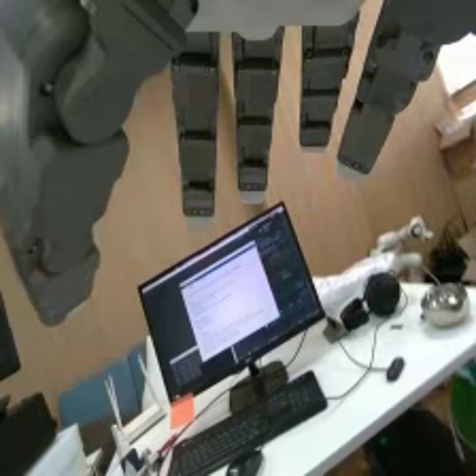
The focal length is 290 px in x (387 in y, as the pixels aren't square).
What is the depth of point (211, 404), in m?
0.999
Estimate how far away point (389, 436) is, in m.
0.926
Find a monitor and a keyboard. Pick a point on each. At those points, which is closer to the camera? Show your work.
Monitor: pixel (249, 292), depth ≈ 95.3 cm
Keyboard: pixel (205, 453), depth ≈ 75.2 cm
Compare the depths: 75.2 < 95.3
Closer to the camera: keyboard
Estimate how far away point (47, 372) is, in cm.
235.3
